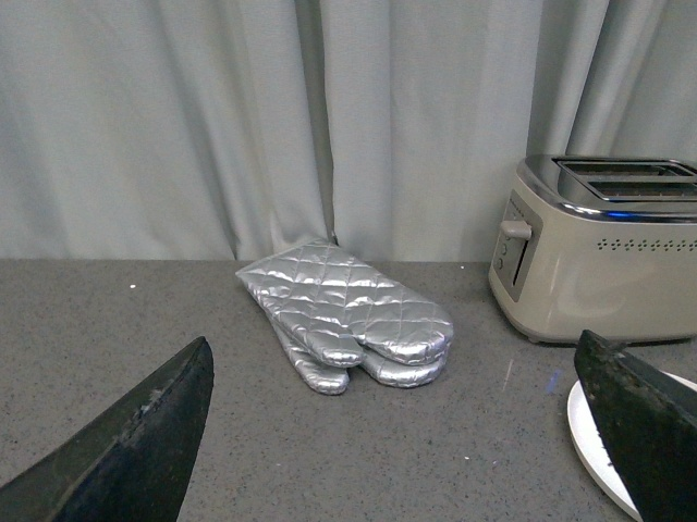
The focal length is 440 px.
[INFO] the surface at [448, 207] range from camera: 62.7 centimeters
[INFO] distance between the surface at [330, 335] and the surface at [186, 317]: 20.6 centimeters
[INFO] distance camera to the surface at [596, 225]: 42.0 centimeters
[INFO] which nearer the surface at [330, 335] or the surface at [186, 317]: The surface at [330, 335]
[INFO] Distance (the surface at [596, 225], the surface at [533, 26]): 25.1 centimeters
[INFO] dist the surface at [499, 123] to the surface at [365, 218]: 21.5 centimeters
